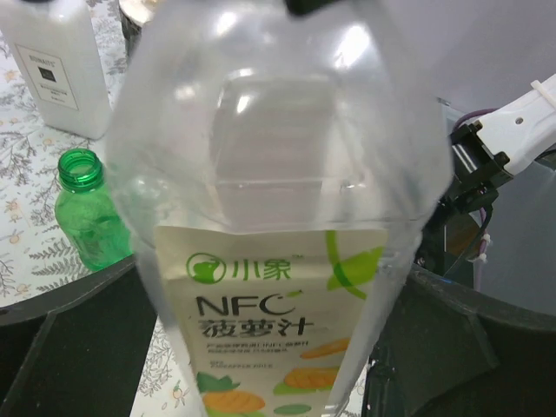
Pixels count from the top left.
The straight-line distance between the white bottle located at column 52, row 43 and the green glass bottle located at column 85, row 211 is 19 cm.
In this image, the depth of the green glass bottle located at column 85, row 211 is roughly 26 cm.
